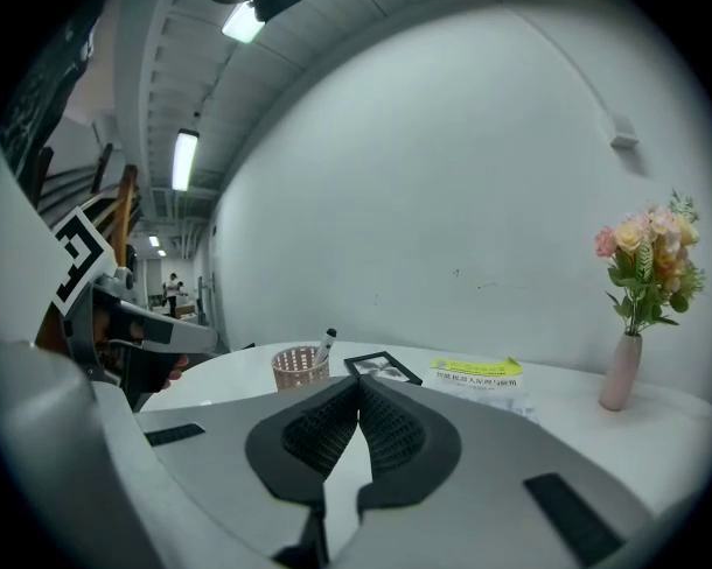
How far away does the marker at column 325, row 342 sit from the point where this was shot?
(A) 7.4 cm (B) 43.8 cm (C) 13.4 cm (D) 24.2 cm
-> (D)
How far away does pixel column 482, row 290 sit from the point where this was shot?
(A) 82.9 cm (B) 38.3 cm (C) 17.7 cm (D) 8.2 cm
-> (B)
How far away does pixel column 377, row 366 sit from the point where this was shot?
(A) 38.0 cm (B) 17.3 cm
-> (A)
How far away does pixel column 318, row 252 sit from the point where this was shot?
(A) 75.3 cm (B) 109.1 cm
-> (A)
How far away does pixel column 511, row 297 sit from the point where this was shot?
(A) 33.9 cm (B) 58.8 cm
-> (A)
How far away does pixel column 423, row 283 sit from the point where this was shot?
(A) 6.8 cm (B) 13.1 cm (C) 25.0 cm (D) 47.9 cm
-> (D)
